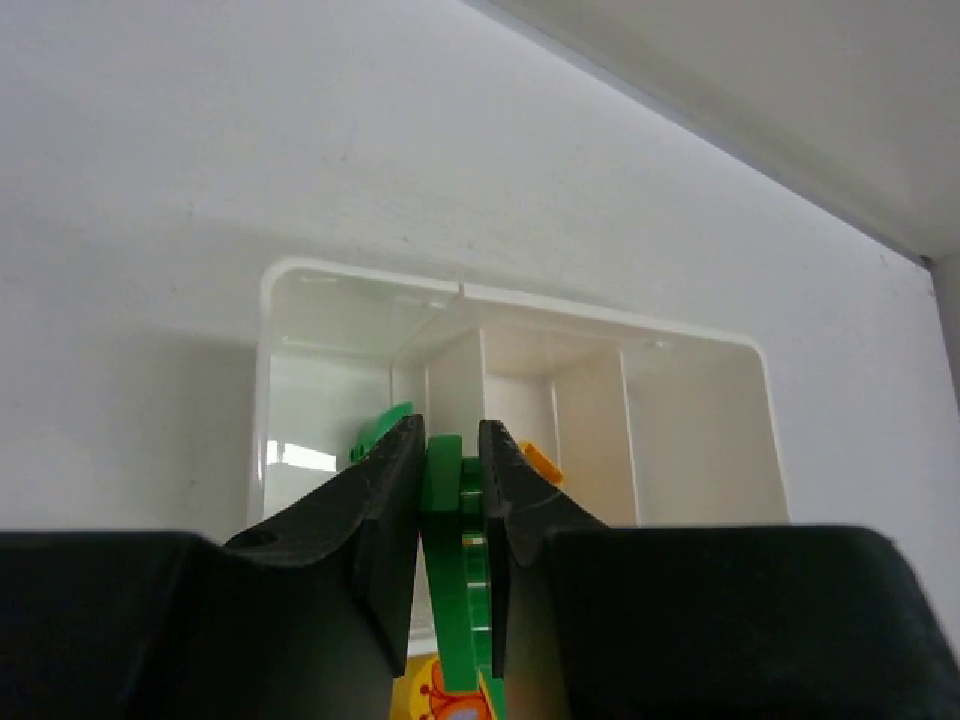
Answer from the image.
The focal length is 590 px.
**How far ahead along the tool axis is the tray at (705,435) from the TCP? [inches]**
4.4

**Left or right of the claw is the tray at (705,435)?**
right

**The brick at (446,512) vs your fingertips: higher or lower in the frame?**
lower

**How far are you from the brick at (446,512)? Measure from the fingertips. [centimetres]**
2.5

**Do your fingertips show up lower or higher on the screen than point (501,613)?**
higher

